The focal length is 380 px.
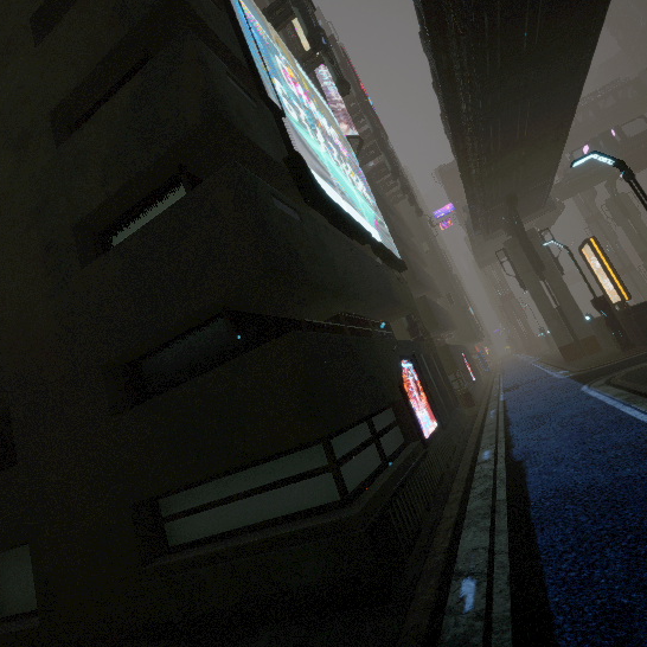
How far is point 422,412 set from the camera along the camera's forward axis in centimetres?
981

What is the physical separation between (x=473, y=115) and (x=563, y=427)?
12.0 m

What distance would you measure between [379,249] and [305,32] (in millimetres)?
8748

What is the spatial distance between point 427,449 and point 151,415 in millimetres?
5794

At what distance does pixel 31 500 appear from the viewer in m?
7.67

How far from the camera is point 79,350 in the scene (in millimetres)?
7347

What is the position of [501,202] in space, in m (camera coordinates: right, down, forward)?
(11.79, -8.06, 24.79)

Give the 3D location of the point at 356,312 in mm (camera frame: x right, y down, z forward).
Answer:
(1086, -394, 12627)

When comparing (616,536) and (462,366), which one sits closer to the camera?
(616,536)

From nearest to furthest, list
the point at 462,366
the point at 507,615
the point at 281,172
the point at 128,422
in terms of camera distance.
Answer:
the point at 507,615
the point at 128,422
the point at 281,172
the point at 462,366

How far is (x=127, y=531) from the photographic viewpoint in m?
6.50

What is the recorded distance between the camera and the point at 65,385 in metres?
7.46

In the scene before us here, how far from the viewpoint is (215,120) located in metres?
6.41

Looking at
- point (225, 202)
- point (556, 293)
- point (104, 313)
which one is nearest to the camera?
point (225, 202)

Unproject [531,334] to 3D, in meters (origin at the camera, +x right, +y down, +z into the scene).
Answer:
(33.03, 1.70, 60.32)

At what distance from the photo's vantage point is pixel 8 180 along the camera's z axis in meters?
8.88

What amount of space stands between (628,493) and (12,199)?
1294 cm

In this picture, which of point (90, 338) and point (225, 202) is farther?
point (90, 338)

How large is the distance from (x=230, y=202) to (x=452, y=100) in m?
12.8

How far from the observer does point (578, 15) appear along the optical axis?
1173cm

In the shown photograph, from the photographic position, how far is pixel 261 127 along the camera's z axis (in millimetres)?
8018

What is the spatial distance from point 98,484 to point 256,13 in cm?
1346

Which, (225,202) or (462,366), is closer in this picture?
(225,202)
